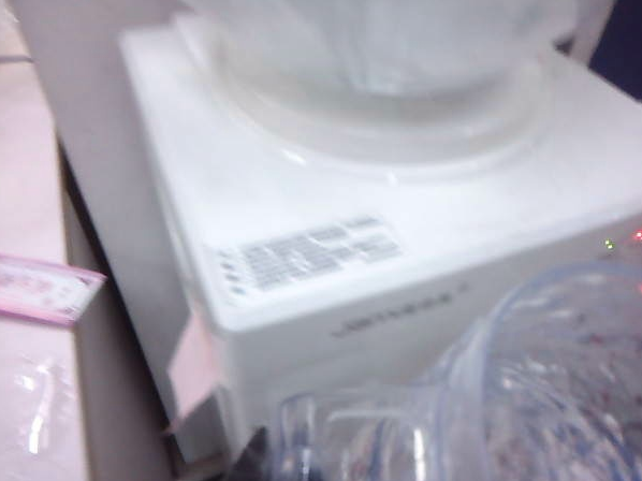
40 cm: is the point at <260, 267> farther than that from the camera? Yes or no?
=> No.
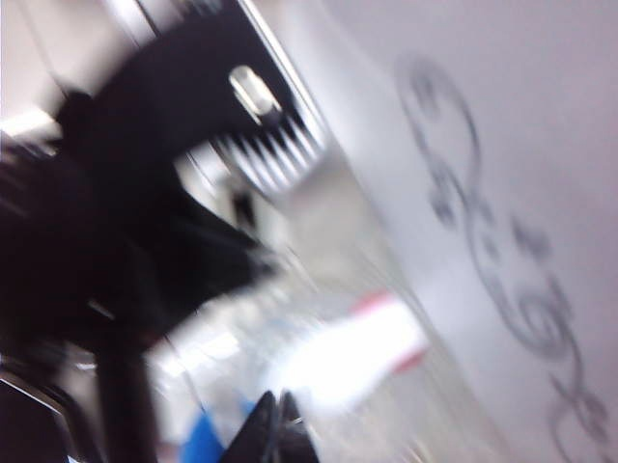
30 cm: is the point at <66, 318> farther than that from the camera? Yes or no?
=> No.
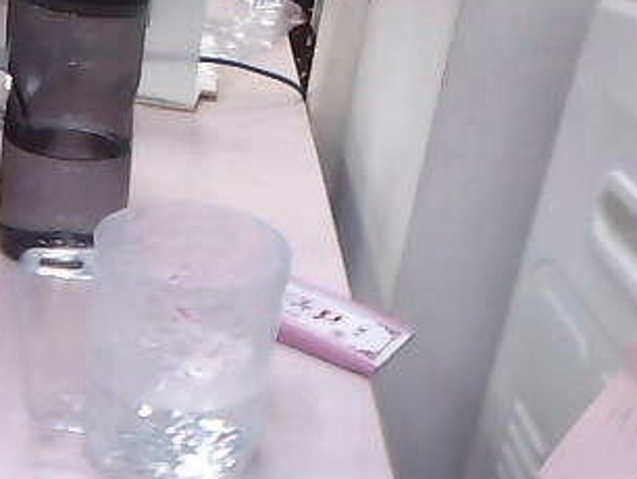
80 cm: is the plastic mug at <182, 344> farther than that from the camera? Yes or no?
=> No.
